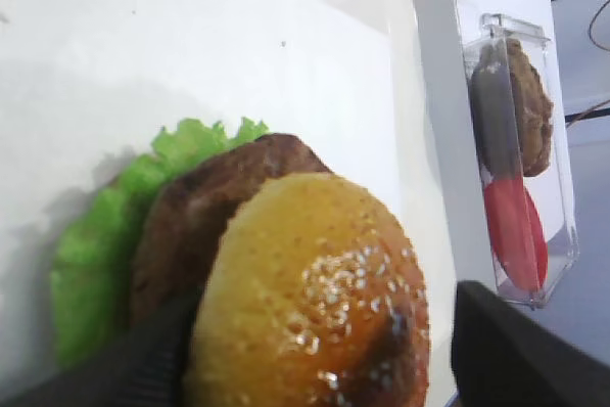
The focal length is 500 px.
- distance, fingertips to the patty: 4.5 cm
